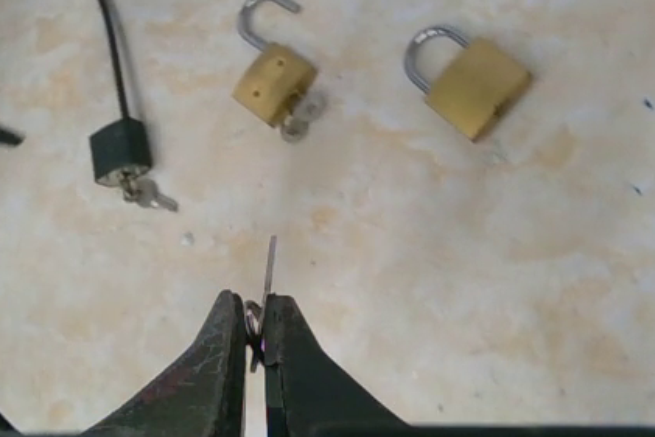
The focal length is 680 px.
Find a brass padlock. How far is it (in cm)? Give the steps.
Position in the image: (481, 83)
Endpoints: (433, 107), (488, 41)
Apparent size = √((488 - 433)² + (107 - 41)²) = 86 px
Actual size ≈ 3.6 cm
Depth = focal length · actual size / apparent size = 680 · 3.6 / 86 = 28.5 cm
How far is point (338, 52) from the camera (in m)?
0.342
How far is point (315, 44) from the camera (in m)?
0.351
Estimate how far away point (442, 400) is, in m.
0.290
